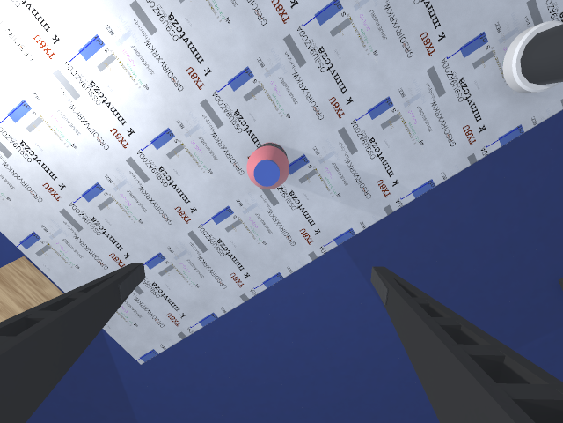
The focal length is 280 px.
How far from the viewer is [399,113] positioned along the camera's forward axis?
1.398 ft

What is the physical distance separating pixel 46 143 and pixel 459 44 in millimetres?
643

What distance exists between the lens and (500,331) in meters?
1.687

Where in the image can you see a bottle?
(268, 167)

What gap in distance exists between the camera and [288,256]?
1.629ft

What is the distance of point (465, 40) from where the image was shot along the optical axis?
39.8 cm

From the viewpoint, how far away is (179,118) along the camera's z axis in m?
0.426

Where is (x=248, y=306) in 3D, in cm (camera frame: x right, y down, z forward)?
(-19.3, 55.4, 161.9)

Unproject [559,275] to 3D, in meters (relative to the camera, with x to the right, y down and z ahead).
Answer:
(1.587, 0.363, 1.575)

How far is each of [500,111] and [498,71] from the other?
2.26 inches

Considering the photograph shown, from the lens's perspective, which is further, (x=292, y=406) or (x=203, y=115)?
(x=292, y=406)

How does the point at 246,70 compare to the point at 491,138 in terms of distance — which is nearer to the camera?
the point at 246,70

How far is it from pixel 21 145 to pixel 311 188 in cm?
46.6

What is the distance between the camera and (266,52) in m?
0.400

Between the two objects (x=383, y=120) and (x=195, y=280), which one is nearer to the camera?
(x=383, y=120)

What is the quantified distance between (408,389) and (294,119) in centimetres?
208.1

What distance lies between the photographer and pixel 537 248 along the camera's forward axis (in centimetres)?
152.3

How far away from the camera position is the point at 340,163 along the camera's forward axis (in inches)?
17.64
